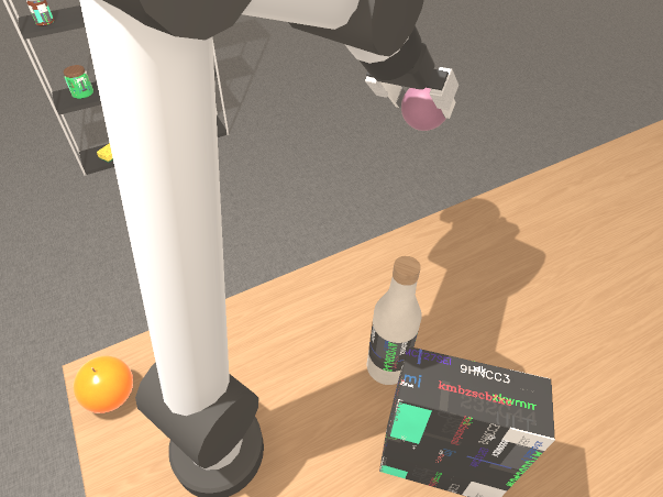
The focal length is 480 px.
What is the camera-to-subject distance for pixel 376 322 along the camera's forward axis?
614 mm

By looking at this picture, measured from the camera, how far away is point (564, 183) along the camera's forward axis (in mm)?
1009

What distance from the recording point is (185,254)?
340 millimetres

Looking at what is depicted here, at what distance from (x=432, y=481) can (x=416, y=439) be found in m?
0.114

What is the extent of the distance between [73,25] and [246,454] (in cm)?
170.5

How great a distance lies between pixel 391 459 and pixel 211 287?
340 mm

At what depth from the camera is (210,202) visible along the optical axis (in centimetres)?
33.2

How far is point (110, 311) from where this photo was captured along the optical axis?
1.579 m

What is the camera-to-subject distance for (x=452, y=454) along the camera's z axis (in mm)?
525

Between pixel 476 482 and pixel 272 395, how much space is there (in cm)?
28.5

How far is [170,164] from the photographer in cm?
29.0

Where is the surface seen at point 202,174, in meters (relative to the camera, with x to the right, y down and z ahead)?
(-0.085, -0.049, 0.311)

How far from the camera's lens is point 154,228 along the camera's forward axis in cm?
32.0

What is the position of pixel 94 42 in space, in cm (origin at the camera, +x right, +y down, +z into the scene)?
(-12.8, -11.1, 25.0)

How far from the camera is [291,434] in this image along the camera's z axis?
64.9cm

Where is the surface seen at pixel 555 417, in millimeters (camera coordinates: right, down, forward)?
(304, 230, 676)
